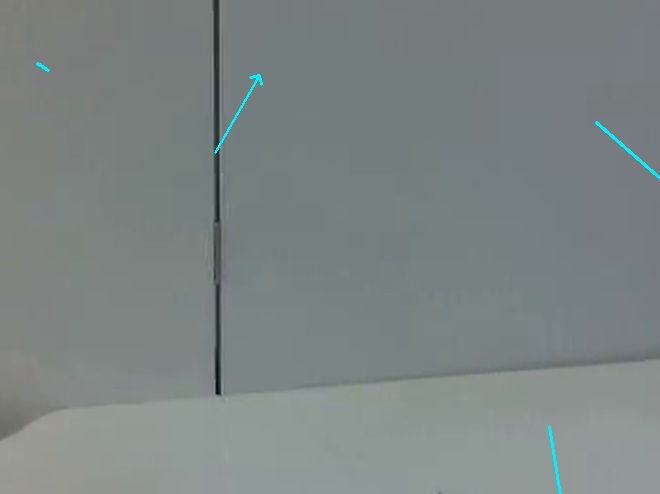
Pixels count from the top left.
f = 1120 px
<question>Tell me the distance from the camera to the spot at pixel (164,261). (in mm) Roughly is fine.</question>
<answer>687</answer>
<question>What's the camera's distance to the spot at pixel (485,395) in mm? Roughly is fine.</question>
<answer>778</answer>
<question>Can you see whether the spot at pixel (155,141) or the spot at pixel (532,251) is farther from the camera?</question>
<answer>spot at pixel (532,251)</answer>
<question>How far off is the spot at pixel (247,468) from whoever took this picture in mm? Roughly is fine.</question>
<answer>703</answer>
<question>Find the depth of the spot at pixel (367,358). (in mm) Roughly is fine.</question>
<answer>770</answer>
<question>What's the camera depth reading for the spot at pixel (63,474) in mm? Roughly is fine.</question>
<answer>688</answer>
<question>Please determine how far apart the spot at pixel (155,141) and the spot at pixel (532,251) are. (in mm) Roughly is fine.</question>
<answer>259</answer>
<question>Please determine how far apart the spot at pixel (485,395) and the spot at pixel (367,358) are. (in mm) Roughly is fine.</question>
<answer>86</answer>
